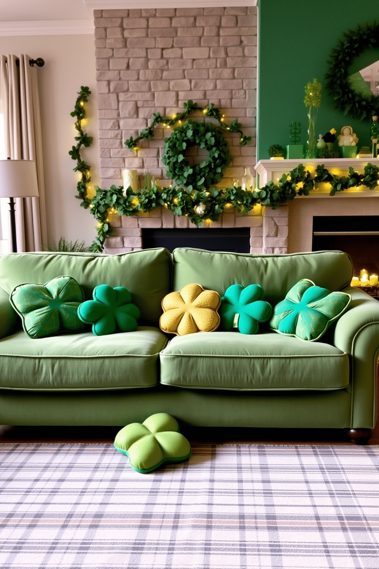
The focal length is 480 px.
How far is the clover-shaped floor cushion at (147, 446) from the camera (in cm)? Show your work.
Edges: (115, 448), (177, 423)
Actual span: about 27.1 cm
Span in pixels = sqrt((177 - 115)^2 + (448 - 423)^2) = 67 px
Depth = focal length * actual span / span in pixels = 480 * 27.1 / 67 = 194.1 cm
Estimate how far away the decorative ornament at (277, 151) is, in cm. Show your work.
Edges: (267, 150), (285, 150)
Actual span: about 14.9 cm
Span in pixels = 285 - 267 = 18 px
Depth = focal length * actual span / span in pixels = 480 * 14.9 / 18 = 397.3 cm
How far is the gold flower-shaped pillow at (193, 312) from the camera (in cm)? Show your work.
Edges: (159, 318), (220, 318)
Actual span: about 30.8 cm
Span in pixels = 220 - 159 = 61 px
Depth = focal length * actual span / span in pixels = 480 * 30.8 / 61 = 242.4 cm
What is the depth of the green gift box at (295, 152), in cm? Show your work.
Edges: (286, 151), (303, 151)
Actual span: about 14.4 cm
Span in pixels = 303 - 286 = 17 px
Depth = focal length * actual span / span in pixels = 480 * 14.4 / 17 = 406.6 cm
